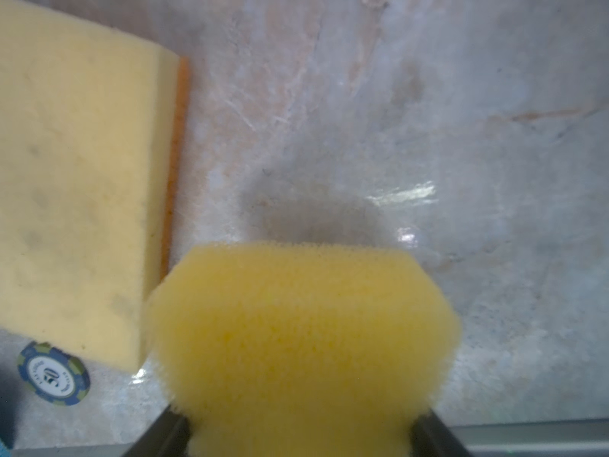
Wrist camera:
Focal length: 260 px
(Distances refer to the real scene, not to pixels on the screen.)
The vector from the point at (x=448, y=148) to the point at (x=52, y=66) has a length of 5.0 inches.
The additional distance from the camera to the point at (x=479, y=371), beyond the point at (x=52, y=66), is 1.6 inches.
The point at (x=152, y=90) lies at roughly 2.9 inches from the camera.
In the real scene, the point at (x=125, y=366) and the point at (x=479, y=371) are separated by 6.1 inches, point to point.
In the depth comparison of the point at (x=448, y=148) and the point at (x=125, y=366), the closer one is the point at (x=448, y=148).
